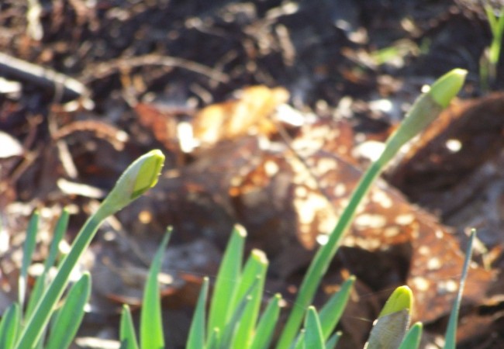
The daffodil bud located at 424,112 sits 52 centimetres from the camera.
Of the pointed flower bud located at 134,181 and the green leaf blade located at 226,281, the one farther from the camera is the green leaf blade.
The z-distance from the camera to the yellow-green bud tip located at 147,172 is 44 centimetres.
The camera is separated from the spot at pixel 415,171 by 88 centimetres.
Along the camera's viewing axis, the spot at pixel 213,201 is 81 centimetres out.
